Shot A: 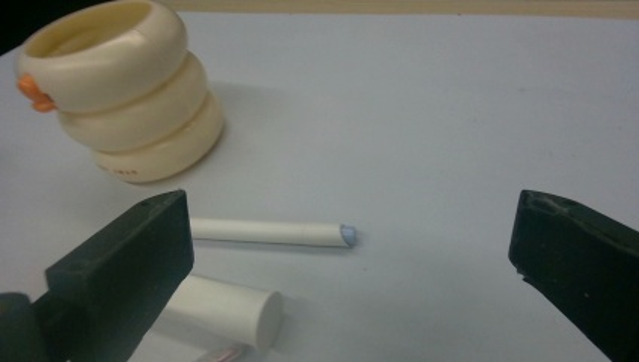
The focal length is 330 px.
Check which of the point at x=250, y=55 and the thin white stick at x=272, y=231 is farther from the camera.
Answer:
the point at x=250, y=55
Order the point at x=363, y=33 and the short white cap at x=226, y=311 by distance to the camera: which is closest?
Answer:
the short white cap at x=226, y=311
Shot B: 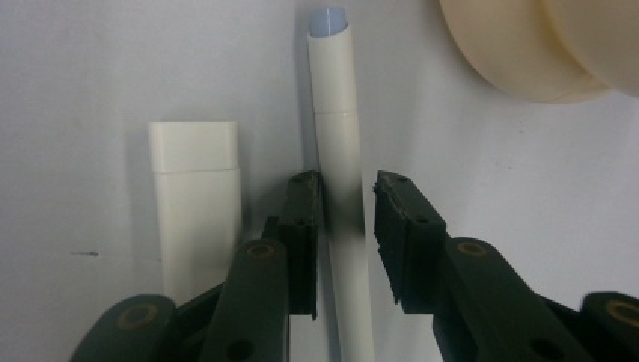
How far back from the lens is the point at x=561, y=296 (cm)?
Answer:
16.8 cm
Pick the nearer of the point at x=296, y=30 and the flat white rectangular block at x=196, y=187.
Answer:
the flat white rectangular block at x=196, y=187
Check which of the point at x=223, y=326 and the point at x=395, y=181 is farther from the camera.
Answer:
the point at x=395, y=181
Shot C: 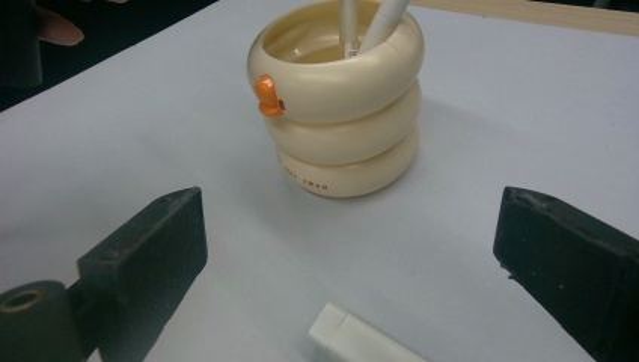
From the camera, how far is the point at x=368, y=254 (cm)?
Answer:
19.7 cm
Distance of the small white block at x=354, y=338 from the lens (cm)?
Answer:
14.8 cm
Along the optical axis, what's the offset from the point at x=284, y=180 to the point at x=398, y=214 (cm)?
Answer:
-3.9 cm
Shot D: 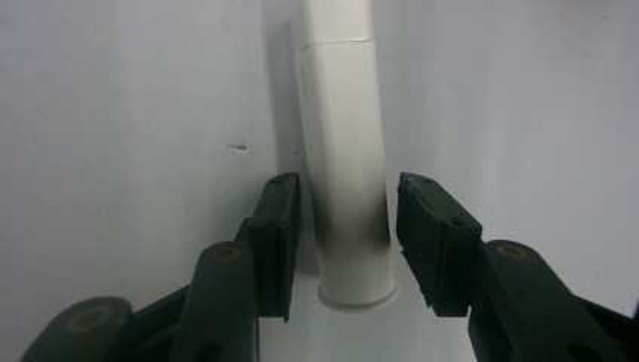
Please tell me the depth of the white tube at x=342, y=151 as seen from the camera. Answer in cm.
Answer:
9.0 cm
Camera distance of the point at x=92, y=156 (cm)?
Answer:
9.2 cm
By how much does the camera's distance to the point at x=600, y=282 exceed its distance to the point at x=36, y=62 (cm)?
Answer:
8.3 cm
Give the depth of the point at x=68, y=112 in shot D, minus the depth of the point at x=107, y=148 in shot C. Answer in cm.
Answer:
-23.1 cm
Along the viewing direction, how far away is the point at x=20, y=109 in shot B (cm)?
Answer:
7.8 cm
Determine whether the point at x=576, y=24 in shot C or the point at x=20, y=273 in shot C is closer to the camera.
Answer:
the point at x=20, y=273 in shot C
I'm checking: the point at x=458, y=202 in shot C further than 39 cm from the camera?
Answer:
no
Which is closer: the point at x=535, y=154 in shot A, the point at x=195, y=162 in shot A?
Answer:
the point at x=535, y=154 in shot A
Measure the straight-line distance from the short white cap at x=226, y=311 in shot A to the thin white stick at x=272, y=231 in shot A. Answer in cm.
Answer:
5.3 cm
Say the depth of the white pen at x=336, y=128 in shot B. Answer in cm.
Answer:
9.6 cm
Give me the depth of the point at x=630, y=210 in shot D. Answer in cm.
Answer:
16.4 cm
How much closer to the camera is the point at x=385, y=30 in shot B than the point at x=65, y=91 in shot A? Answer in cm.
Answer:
7.3 cm
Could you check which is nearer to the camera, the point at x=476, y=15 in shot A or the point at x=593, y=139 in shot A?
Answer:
the point at x=593, y=139 in shot A
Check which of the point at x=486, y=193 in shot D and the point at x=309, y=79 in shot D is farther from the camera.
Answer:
the point at x=486, y=193 in shot D
